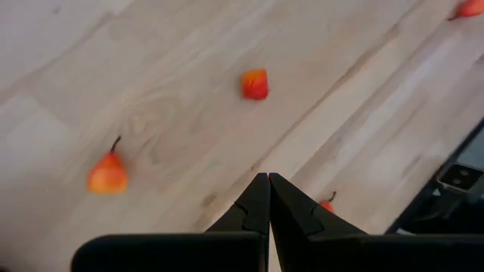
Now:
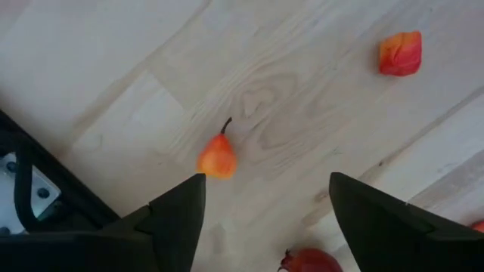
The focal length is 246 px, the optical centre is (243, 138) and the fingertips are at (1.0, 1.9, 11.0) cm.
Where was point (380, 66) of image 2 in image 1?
[244, 92]
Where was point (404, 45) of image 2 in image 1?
[256, 79]
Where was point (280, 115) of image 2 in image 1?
[167, 132]
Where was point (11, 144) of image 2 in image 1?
out of view
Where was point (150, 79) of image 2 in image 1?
[29, 100]
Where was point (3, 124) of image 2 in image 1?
out of view
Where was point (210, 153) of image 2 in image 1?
[101, 170]
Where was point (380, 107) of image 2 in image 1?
[248, 123]
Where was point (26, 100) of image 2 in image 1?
out of view
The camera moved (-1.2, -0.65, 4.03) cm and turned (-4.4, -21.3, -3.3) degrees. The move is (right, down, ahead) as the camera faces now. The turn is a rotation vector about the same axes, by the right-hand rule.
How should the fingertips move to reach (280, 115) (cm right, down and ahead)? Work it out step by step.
In image 1: (167, 132)
Lens distortion: small
Corrected for the turn = (167, 132) rotated by (4.4, 21.3, 3.3) degrees = (262, 112)
Disparity in x = 262 - 280 = -18 px
Pixels from centre = 262 - 243 = 19 px
Depth = (focal length * move right - pixels from centre * move ahead) / disparity = (246 * (-1.2) - 19 * 4.03) / (-18) = (-295.2 - 76.57) / (-18) = -371.77 / (-18) = 20.7 cm
Right of the camera = (x - centre x) * depth / focal length = (280 - 243) * 20.7 / 246 = 3.1 cm
Down from the camera = (y - centre y) * depth / focal length = (115 - 138) * 20.7 / 246 = -1.9 cm
Offset = (right, down, depth) - fingertips = (3.1, -1.9, 20.7) - (1.0, 1.9, 11.0) = (2.1, -3.8, 9.7) cm
Is that point where the fingertips would close? no
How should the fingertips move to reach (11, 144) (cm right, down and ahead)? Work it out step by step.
In image 1: out of view, so can't triangulate
Depth by eye ~ 19.7 cm
Right of the camera ~ -18.9 cm
Down from the camera ~ 0.5 cm
Offset = (right, down, depth) - fingertips = (-18.9, 0.5, 19.7) - (1.0, 1.9, 11.0) = (-19.9, -1.4, 8.7) cm
Is that point where the fingertips would close? no
